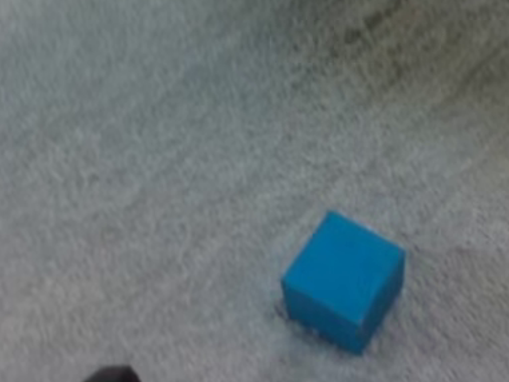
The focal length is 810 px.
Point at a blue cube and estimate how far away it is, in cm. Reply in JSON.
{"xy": [342, 285], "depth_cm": 25.9}
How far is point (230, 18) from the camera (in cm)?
36.3
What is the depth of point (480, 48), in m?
0.365
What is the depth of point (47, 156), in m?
0.317
